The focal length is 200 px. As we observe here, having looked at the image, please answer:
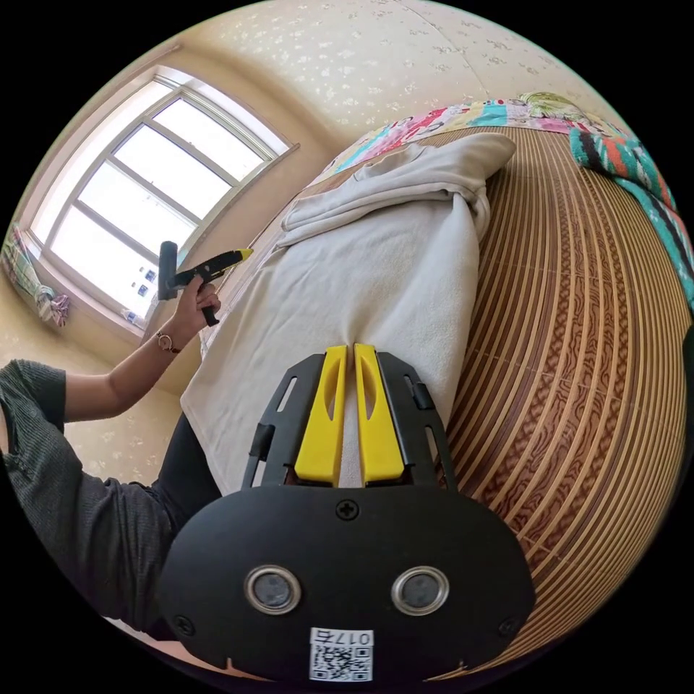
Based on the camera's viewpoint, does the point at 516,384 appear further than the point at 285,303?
No

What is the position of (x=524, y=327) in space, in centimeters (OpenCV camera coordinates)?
(13.8, -2.2, 12.2)

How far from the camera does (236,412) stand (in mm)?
264

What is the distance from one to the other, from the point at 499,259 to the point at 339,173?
0.976 metres

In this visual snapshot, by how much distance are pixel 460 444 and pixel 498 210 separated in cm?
27.1

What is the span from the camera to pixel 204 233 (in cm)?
116.9

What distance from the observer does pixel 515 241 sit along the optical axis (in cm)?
14.7

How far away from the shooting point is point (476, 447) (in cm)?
11.4

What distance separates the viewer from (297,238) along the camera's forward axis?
0.401 metres

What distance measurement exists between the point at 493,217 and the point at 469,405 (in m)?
0.223

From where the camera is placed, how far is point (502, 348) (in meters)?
0.129

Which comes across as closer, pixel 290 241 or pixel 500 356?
pixel 500 356

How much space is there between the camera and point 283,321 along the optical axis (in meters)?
0.293

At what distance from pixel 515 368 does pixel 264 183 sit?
6.632 ft

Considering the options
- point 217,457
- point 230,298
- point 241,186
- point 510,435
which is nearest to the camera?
point 510,435

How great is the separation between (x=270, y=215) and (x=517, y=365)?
1870 millimetres

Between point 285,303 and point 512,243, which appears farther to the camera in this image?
point 285,303

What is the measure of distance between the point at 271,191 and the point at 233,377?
70.16 inches

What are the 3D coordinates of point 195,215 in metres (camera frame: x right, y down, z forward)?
(-1.305, -1.186, 1.185)

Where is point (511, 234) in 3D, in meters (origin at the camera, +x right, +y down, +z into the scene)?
(0.176, -0.129, 0.152)

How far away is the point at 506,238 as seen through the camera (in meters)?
0.154

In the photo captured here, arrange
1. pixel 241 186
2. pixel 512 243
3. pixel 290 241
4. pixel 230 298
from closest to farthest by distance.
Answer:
pixel 512 243, pixel 290 241, pixel 230 298, pixel 241 186

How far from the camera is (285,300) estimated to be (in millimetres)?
318
